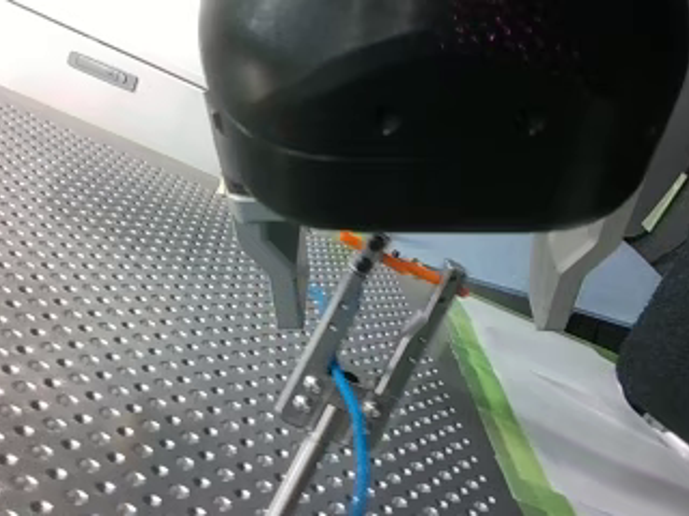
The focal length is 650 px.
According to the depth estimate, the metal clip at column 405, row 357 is 7.4 inches from the camera.
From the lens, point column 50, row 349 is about 14.0 inches away.
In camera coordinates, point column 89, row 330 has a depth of 15.2 inches.
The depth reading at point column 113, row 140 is 29.7 inches.
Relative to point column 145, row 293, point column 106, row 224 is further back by 3.1 inches.
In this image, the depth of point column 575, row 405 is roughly 26.1 inches.
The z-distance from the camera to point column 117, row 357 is 14.6 inches.
